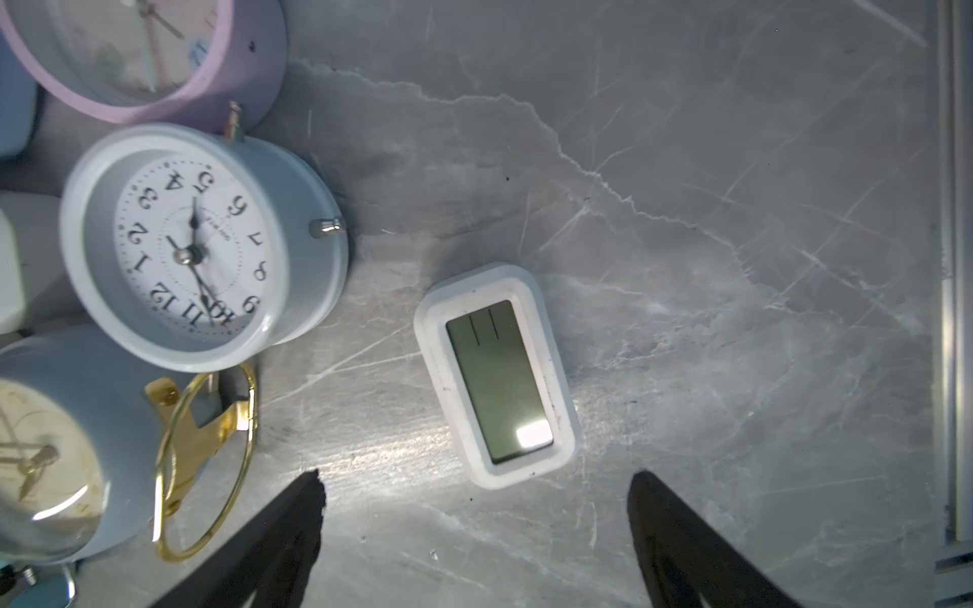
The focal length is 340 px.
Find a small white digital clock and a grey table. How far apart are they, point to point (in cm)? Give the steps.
Small white digital clock: pixel (497, 376), depth ≈ 14.5 cm
Grey table: pixel (738, 211), depth ≈ 16.3 cm
Difference across the image ≈ 13.6 cm
Depth difference = 16.3 - 14.5 = 1.8 cm
Straight-line distance = √(difference across the image² + depth difference²) = √(13.6² + 1.8²) = 13.7 cm
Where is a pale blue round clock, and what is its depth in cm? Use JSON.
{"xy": [206, 247], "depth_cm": 12.6}
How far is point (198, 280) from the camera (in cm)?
12.8
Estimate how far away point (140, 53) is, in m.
0.129
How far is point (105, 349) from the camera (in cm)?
13.8
